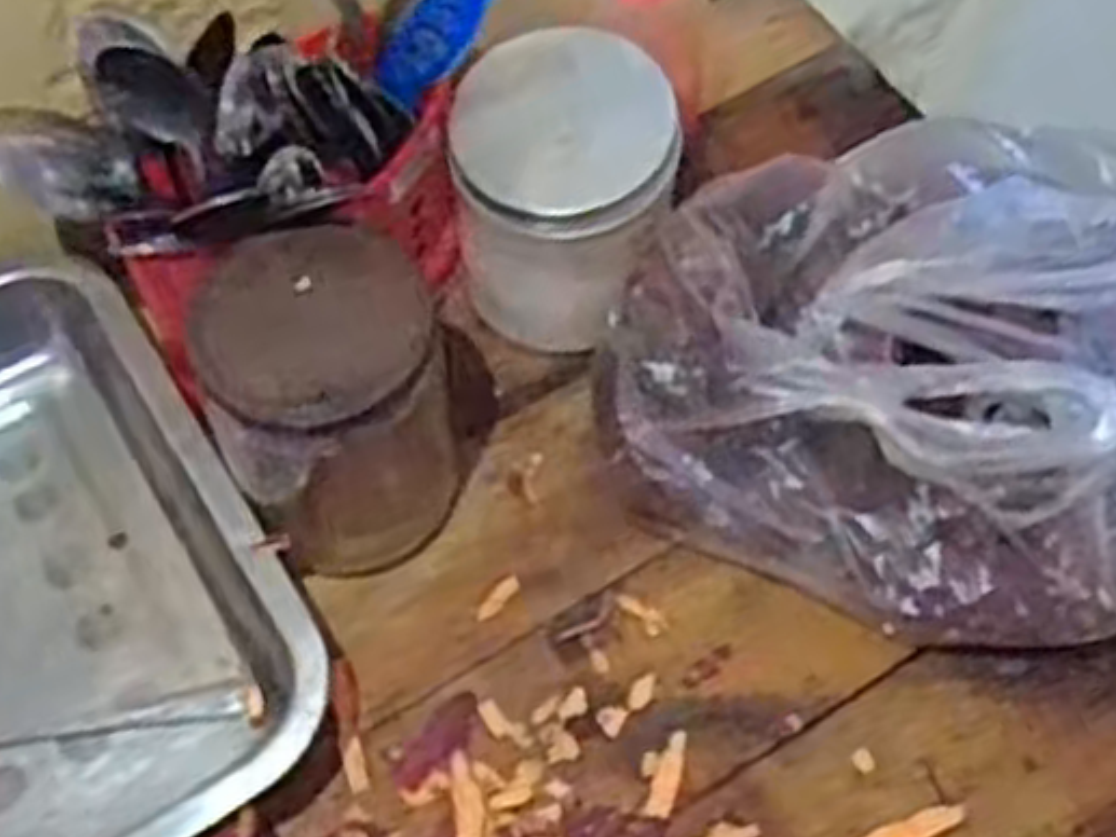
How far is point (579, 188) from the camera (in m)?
0.580
